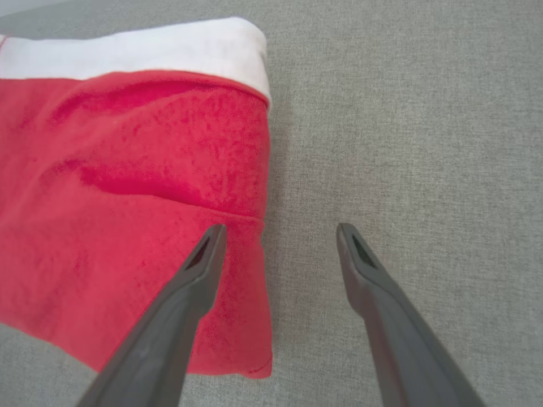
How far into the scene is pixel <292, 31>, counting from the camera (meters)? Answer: 0.201 m
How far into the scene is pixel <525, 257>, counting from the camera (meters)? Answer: 0.121 m
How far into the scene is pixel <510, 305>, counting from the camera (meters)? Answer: 0.119 m
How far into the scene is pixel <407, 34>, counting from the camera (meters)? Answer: 0.174 m
